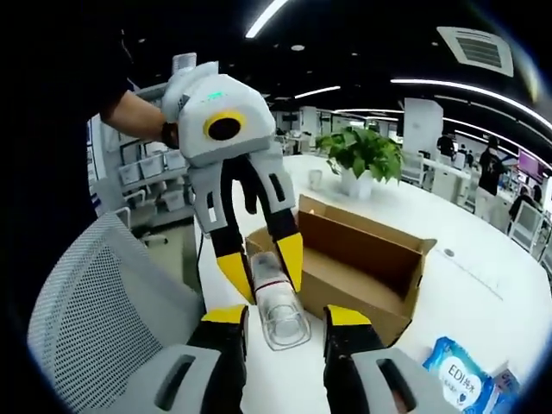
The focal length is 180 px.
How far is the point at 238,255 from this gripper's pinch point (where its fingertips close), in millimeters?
56

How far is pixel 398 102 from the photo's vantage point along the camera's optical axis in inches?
156.78

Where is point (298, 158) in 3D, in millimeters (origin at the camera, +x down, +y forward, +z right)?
(-612, 1690, 139)

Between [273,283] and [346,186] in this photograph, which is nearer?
[273,283]

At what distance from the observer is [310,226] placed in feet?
1.362

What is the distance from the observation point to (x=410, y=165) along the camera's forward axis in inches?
100.52

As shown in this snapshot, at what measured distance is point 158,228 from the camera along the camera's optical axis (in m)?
2.078

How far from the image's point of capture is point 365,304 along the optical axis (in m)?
0.189

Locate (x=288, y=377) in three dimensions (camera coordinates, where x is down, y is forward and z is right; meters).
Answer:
(0.205, 0.176, 0.005)

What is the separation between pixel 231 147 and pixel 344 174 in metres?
0.657

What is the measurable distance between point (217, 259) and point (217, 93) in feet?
0.406

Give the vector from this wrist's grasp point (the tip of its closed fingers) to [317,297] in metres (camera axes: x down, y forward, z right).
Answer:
(0.055, 0.117, 0.037)

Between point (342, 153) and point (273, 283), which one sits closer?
point (273, 283)

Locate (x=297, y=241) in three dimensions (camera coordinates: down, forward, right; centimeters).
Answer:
(1.6, 14.6, 1.1)

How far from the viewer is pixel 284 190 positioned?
151 millimetres

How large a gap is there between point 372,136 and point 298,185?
42.1 cm

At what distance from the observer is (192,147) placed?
0.365 ft

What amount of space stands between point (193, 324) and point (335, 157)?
695mm

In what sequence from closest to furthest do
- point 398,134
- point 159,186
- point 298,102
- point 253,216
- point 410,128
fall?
point 253,216 < point 159,186 < point 410,128 < point 398,134 < point 298,102

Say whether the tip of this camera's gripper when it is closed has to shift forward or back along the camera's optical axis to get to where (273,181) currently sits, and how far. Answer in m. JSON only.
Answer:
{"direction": "forward", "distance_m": 0.023}

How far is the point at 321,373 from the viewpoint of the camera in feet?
0.586

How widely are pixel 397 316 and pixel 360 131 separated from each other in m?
0.597

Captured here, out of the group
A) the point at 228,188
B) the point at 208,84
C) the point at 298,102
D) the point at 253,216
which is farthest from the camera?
the point at 298,102

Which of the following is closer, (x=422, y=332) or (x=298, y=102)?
(x=422, y=332)

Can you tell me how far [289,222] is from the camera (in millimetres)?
147

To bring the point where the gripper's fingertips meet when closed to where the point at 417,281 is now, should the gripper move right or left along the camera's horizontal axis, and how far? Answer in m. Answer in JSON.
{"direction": "right", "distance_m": 0.188}

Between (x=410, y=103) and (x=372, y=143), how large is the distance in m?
5.554
